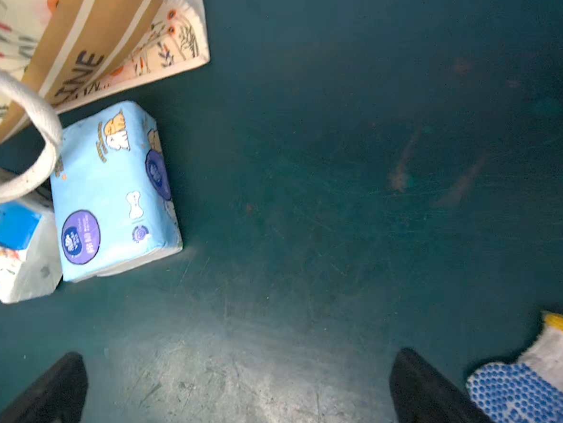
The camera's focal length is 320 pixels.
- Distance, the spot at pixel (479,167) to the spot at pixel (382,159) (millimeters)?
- approx 75 mm
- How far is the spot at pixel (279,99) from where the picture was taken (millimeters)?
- That's 322 mm.
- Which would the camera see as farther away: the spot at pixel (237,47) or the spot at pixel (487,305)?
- The farther one is the spot at pixel (237,47).
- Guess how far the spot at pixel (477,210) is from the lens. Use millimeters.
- 293 mm.
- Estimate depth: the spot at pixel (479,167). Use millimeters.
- Around 297 mm.
